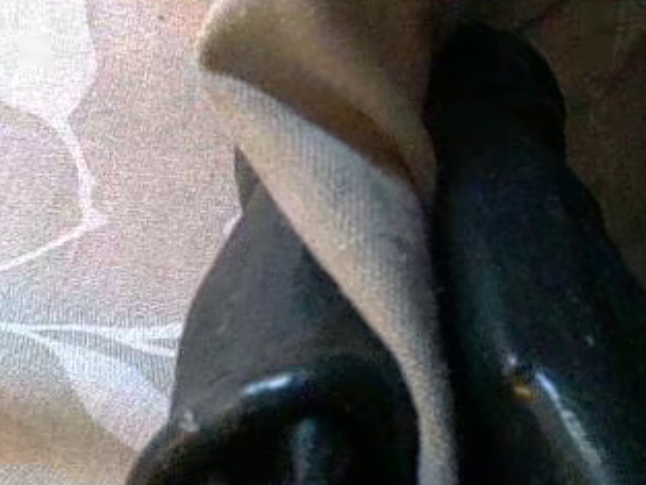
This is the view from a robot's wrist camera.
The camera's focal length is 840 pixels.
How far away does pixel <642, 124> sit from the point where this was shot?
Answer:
About 10.6 cm
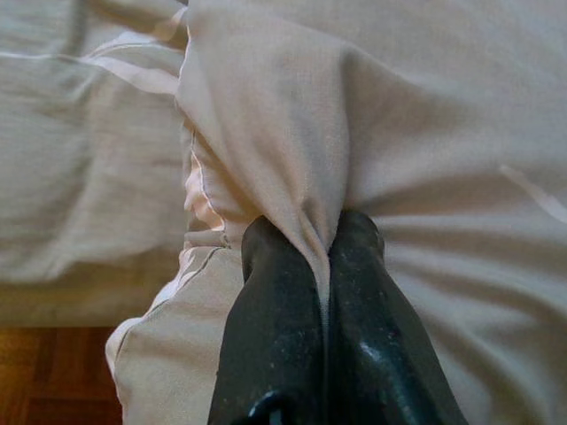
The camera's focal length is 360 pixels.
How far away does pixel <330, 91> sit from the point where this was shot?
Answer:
About 9.2 cm
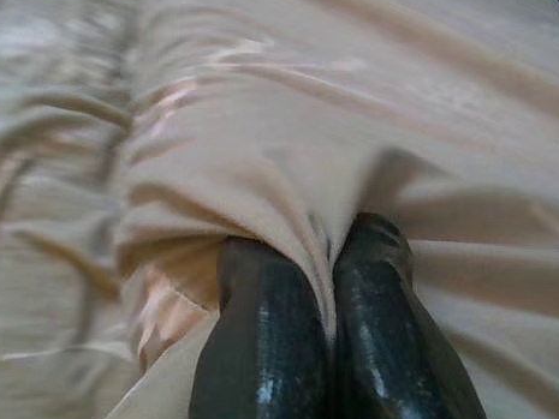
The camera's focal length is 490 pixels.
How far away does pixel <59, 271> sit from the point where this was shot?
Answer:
About 34.6 cm
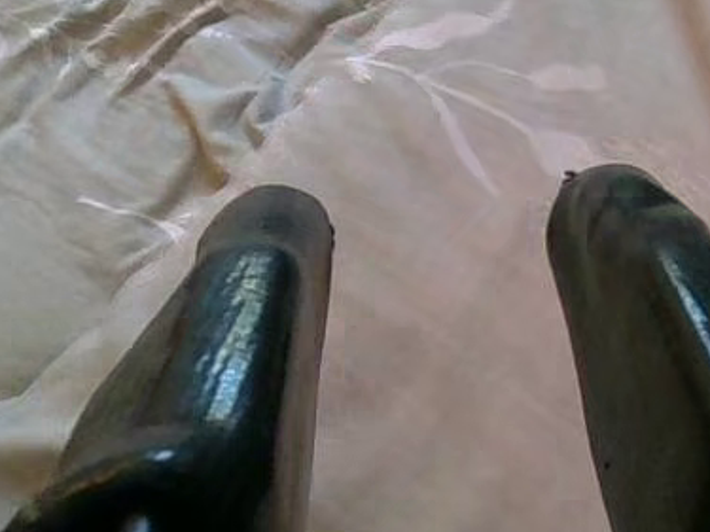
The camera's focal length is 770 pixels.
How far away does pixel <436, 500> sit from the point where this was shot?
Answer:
About 20.9 cm
